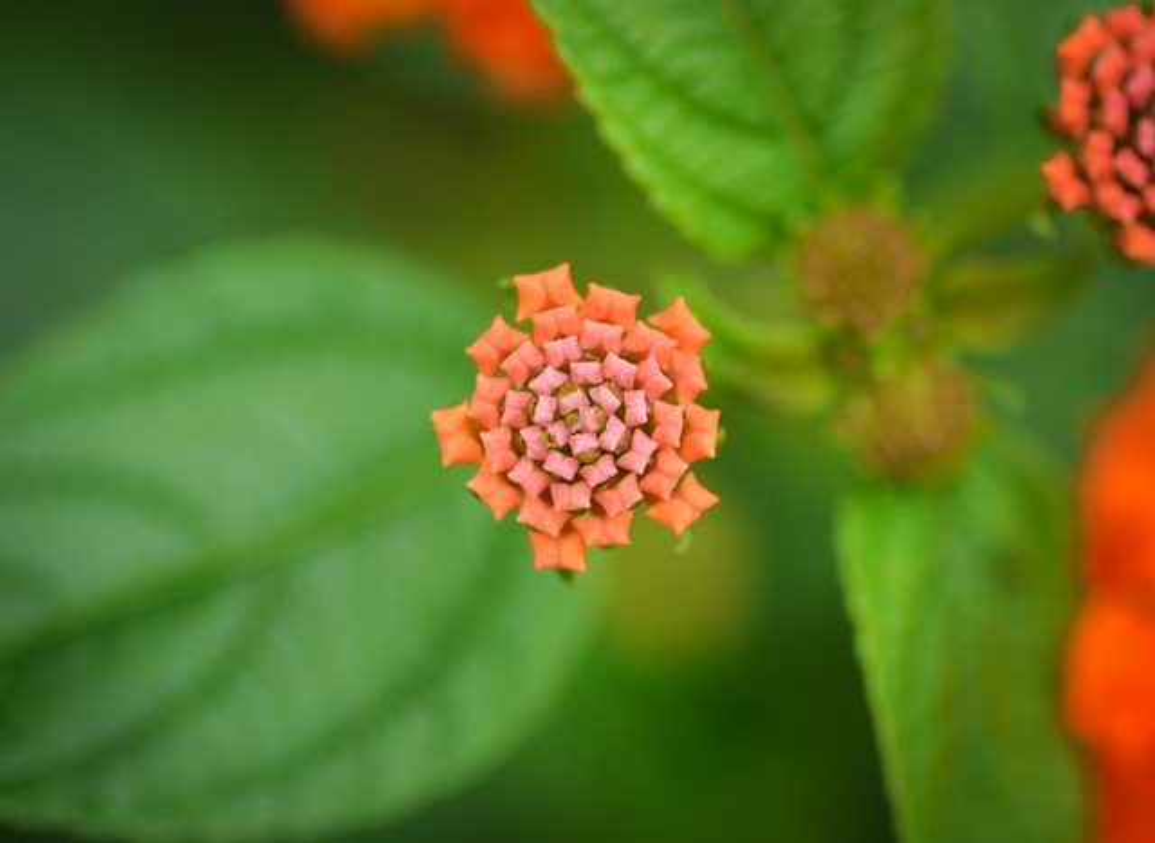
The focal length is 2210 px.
| real distance the unopened flower bud @ (912, 419) to the out-of-focus leaf @ (1006, 296) (centimetres) | 1.2 |
| greater camera distance (the out-of-focus leaf @ (1006, 296), the pink and orange flower head @ (585, 419)) | out-of-focus leaf |
| the out-of-focus leaf @ (1006, 296) span across (centimetres) | 0.6 |
| the pink and orange flower head @ (585, 419) grasp width (centimetres) | 1.7 |
